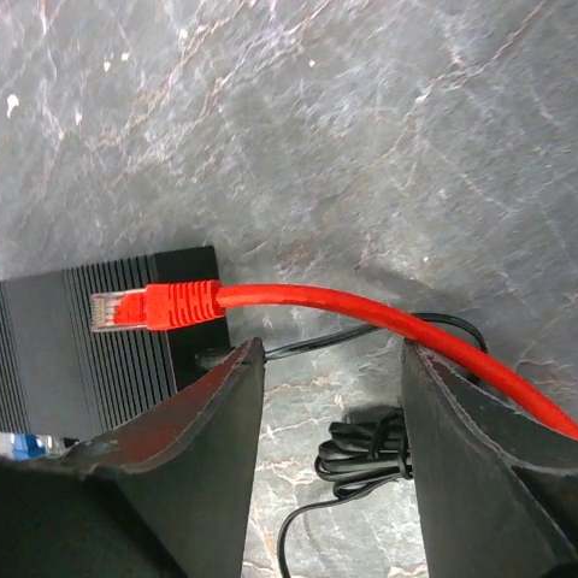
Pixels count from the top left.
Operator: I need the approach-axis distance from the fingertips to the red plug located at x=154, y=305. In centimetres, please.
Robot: 1.7
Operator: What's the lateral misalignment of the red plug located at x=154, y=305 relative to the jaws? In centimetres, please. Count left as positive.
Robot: 5.5
